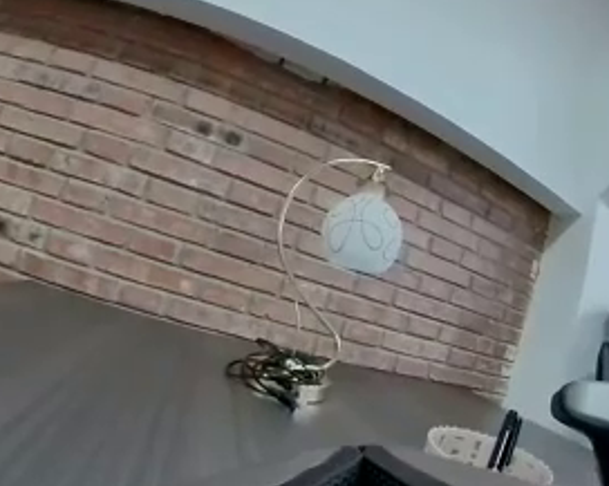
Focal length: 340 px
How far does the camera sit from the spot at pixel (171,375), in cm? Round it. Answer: 45
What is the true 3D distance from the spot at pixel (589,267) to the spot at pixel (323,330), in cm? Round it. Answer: 87
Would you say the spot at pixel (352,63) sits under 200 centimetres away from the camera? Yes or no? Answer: yes
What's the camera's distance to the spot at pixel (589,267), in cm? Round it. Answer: 85
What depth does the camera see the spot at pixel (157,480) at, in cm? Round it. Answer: 22
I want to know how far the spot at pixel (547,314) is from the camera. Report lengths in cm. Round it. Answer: 93
